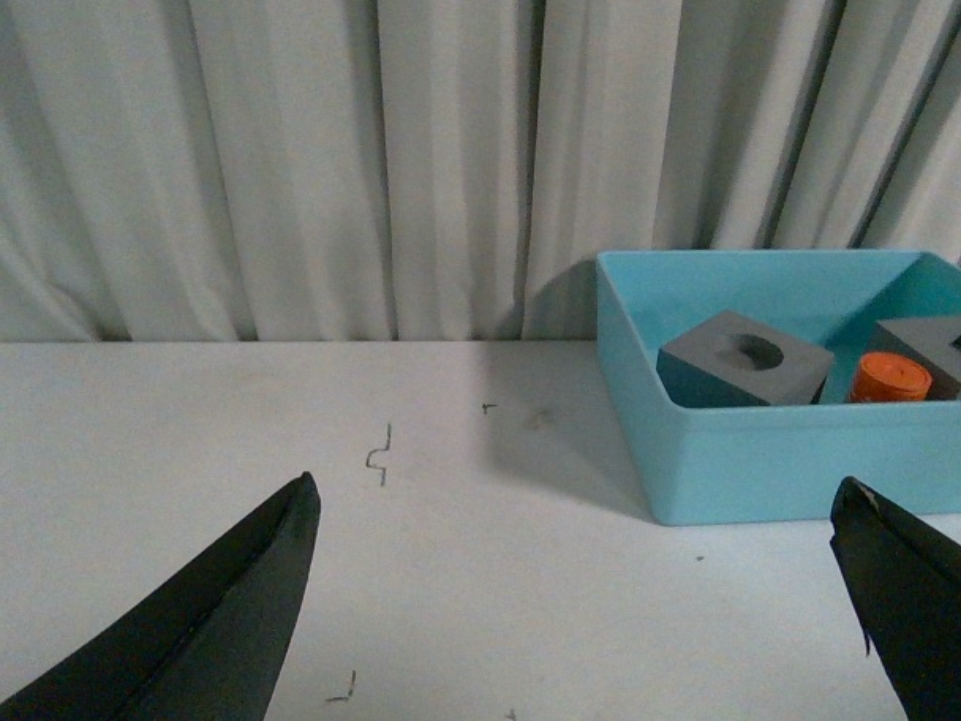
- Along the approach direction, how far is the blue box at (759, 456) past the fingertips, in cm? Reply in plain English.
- For the fingertips to be even with the blue box at (759, 456), the arm must advance 22.1 cm.
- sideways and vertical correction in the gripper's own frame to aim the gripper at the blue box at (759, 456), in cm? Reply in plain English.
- To center the blue box at (759, 456) on the tool axis, the gripper moves 14.6 cm to the right and 17.7 cm down.
